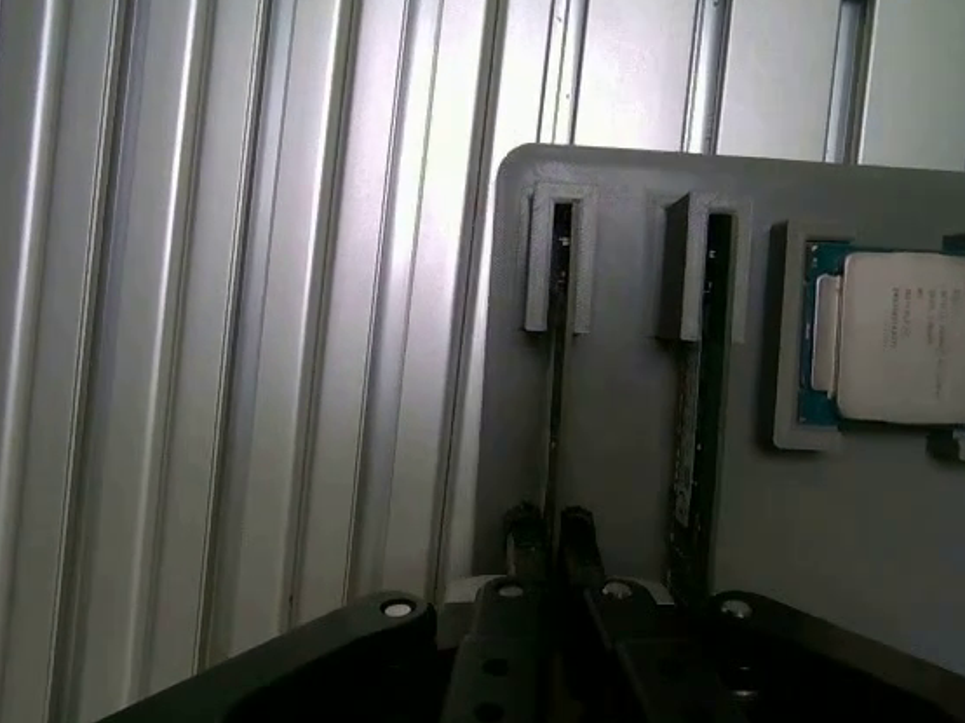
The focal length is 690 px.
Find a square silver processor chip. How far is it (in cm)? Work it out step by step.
Pixel: (917, 310)
Edge pixels: (910, 422), (919, 253)
Size in the image = √((919 - 910)² + (422 - 253)²) = 169 px
Real size ≈ 4.1 cm
Distance = focal length × real size / size in the image = 690 × 4.1 / 169 = 16.7 cm
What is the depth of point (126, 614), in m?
0.19
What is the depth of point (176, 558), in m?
0.19
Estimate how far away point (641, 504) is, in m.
0.18
